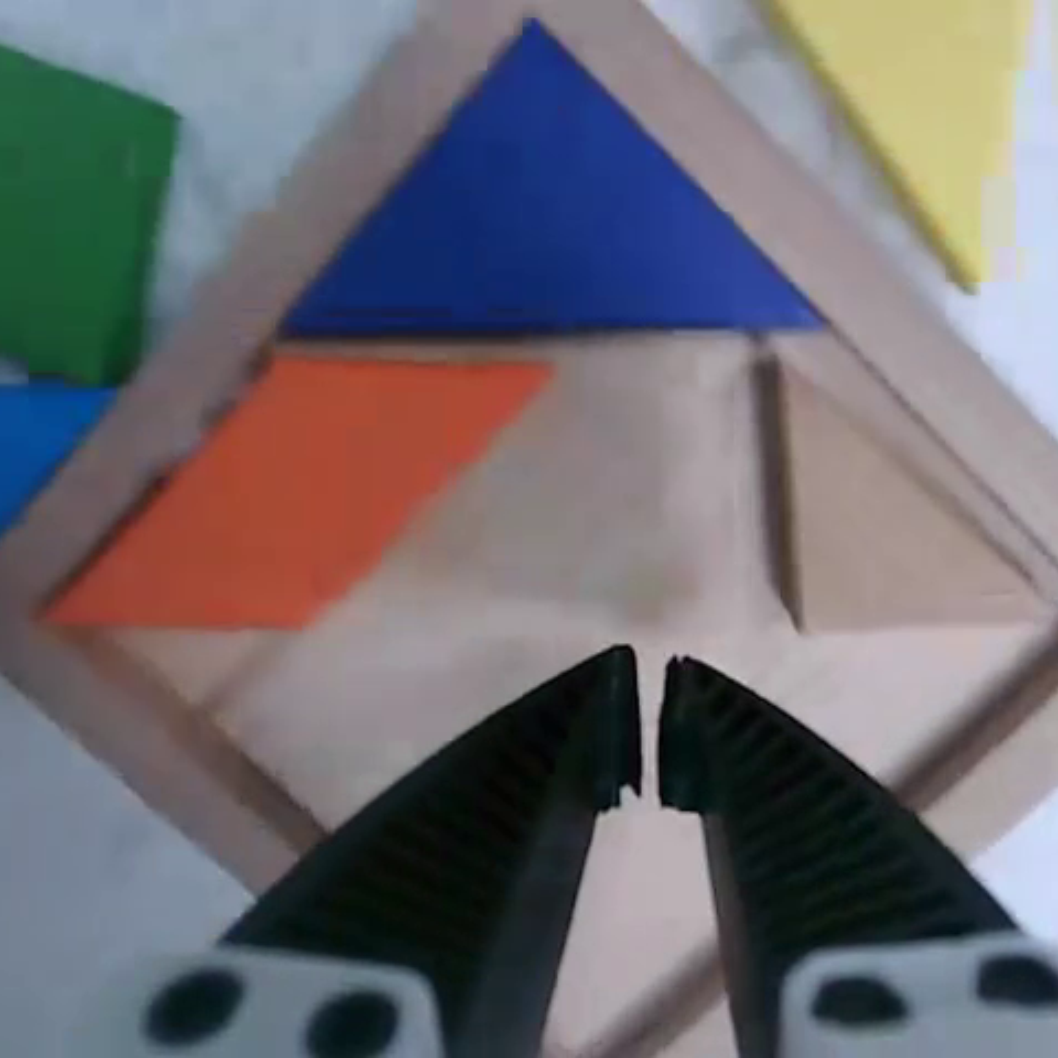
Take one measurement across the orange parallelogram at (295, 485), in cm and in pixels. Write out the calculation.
Real size ≈ 2.6 cm
Edge pixels: (224, 415), (375, 564)
Size in pixels = sqrt((375 - 224)^2 + (564 - 415)^2) = 212 px
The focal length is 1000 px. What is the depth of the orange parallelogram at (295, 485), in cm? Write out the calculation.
Depth = focal length * real size / size in pixels = 1000 * 2.6 / 212 = 12.3 cm
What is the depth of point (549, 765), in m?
0.10
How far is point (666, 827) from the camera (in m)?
0.14
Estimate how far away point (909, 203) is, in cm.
12.4
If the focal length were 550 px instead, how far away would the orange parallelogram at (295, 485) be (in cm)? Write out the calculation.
Depth = focal length * real size / size in pixels = 550 * 2.6 / 212 = 6.7 cm
